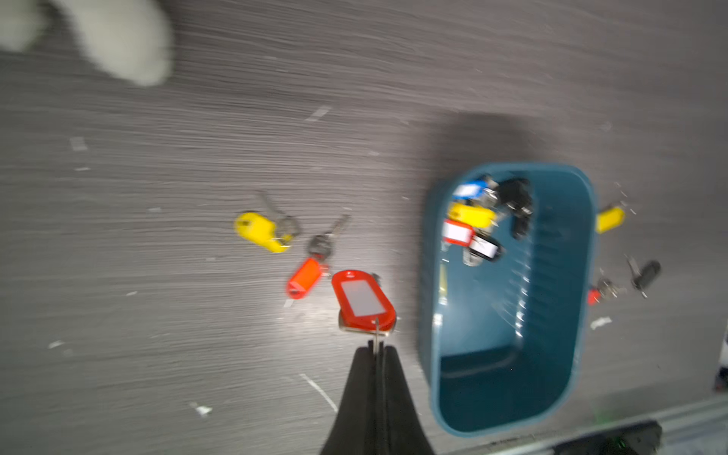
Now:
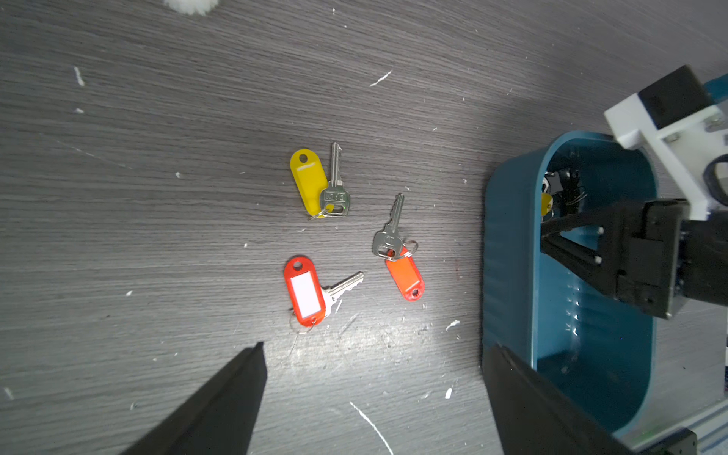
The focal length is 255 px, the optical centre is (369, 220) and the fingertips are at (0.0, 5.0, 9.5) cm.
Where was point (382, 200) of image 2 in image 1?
[323, 219]
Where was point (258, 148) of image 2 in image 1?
[214, 185]
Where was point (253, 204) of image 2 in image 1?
[213, 228]
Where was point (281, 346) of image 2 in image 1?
[244, 331]
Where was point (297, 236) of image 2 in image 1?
[250, 251]
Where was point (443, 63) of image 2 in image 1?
[383, 90]
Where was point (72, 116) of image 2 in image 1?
[78, 174]
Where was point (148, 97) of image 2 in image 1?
[127, 153]
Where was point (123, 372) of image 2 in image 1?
[134, 344]
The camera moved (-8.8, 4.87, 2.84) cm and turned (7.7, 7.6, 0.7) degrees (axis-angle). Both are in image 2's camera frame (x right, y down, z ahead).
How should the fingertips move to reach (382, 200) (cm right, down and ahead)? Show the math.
Same point in image 1: (323, 219)
Lens distortion: small
Without the rotation = (323, 219) rotated by (-7.7, -7.6, -0.7) degrees = (287, 255)
Disparity in x = 287 - 382 = -95 px
Pixels from centre = 287 - 369 = -82 px
Depth = (focal length · move right - pixels from centre · move ahead) / disparity = (255 · (-8.8) - (-82) · 2.84) / (-95) = (-2244 - (-232.88)) / (-95) = -2011.12 / (-95) = 21.2 cm
Right of the camera = (x - centre x) · depth / focal length = (382 - 369) · 21.2 / 255 = 1.1 cm
Down from the camera = (y - centre y) · depth / focal length = (200 - 220) · 21.2 / 255 = -1.7 cm
Offset = (right, down, depth) - fingertips = (1.1, -1.7, 21.2) - (0.0, 5.0, 9.5) = (1.1, -6.7, 11.7) cm
Would closing now pinch that exact spot? no
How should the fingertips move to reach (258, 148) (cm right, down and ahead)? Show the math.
Same point in image 1: (214, 185)
Lens distortion: small
Without the rotation = (214, 185) rotated by (-7.7, -7.6, -0.7) degrees = (165, 220)
Disparity in x = 165 - 258 = -93 px
Pixels from centre = 165 - 369 = -204 px
Depth = (focal length · move right - pixels from centre · move ahead) / disparity = (255 · (-8.8) - (-204) · 2.84) / (-93) = (-2244 - (-579.36)) / (-93) = -1664.64 / (-93) = 17.9 cm
Right of the camera ≈ -7.7 cm
Down from the camera ≈ -4.7 cm
Offset = (right, down, depth) - fingertips = (-7.7, -4.7, 17.9) - (0.0, 5.0, 9.5) = (-7.7, -9.7, 8.4) cm
Would closing now pinch that exact spot? no
